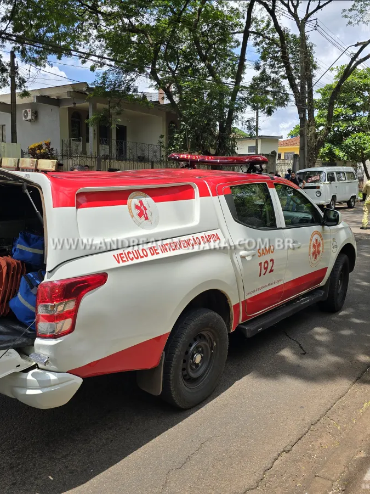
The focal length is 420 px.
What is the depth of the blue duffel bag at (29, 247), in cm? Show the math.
Edges: (27, 232), (27, 264)
True size ≈ 24.4 cm
Size in pixels = 264 - 232 = 32 px
Depth = focal length * true size / size in pixels = 420 * 24.4 / 32 = 320.2 cm
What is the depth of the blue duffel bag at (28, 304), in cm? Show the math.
Edges: (42, 270), (32, 329)
True size ≈ 39.8 cm
Size in pixels = sqrt((42 - 32)^2 + (329 - 270)^2) = 60 px
Depth = focal length * true size / size in pixels = 420 * 39.8 / 60 = 278.6 cm
